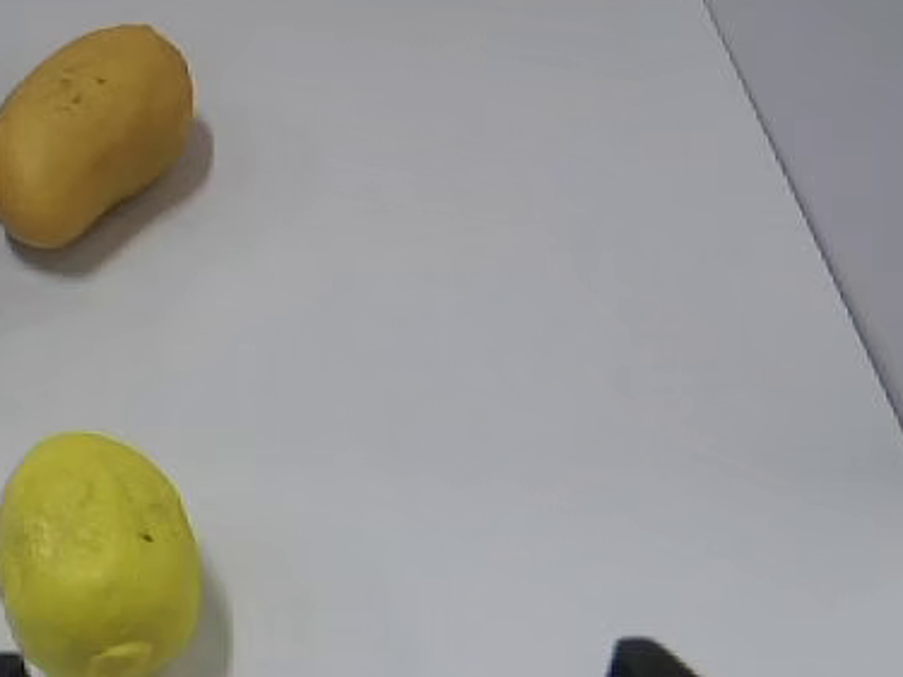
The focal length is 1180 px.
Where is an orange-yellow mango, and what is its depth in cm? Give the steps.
Location: (87, 136)
Edge pixels: (36, 65), (134, 199)
Size in pixels = √((134 - 36)² + (199 - 65)²) = 166 px
True size ≈ 6.4 cm
Depth = focal length · true size / size in pixels = 1180 · 6.4 / 166 = 45.5 cm
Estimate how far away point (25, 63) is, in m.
0.554
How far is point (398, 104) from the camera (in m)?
0.553
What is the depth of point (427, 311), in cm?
46.9
